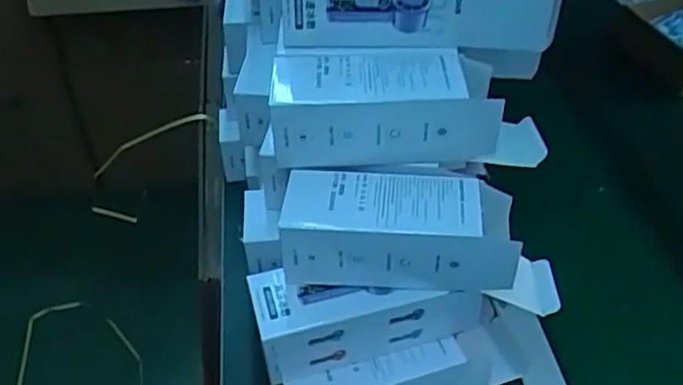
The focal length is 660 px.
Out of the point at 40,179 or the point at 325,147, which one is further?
the point at 40,179

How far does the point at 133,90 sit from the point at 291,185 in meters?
1.224

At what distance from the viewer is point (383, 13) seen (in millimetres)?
574

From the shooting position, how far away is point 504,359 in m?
0.664

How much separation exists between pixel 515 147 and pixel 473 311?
14.9cm

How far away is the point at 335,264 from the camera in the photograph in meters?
0.553

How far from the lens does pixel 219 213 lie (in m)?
0.829

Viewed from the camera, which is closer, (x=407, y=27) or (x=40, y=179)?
(x=407, y=27)

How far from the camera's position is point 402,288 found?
56.3cm

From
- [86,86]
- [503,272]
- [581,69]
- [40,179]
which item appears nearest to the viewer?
[503,272]

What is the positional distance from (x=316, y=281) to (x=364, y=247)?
0.205ft

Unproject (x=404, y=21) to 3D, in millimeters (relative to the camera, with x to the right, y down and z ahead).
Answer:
(55, -149, 580)

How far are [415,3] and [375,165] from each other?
0.142 m

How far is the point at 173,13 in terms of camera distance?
1.496 metres

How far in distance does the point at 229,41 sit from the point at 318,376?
1.410 ft

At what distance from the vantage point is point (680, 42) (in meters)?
1.079

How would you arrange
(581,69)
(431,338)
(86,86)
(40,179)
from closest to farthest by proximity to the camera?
(431,338)
(581,69)
(86,86)
(40,179)

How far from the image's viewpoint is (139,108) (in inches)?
68.37

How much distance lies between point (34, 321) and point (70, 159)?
514mm

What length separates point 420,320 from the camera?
577mm

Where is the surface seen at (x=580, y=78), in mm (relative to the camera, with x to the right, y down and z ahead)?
(305, -145, 846)

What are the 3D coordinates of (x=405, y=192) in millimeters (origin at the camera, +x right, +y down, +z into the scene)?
(54, 0, 558)
